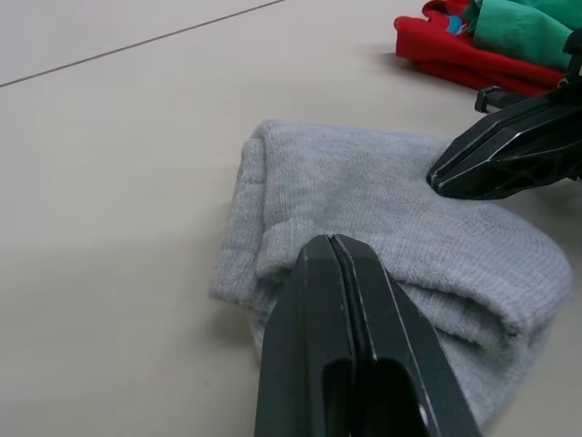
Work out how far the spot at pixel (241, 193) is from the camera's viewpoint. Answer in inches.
4.6 in

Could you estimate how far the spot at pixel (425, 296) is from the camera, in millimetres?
92 mm

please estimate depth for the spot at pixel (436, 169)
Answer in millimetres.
138 mm

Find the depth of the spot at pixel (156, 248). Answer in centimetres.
11.8 cm

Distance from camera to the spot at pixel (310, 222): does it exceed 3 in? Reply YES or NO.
YES

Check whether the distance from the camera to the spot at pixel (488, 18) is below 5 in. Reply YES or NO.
NO

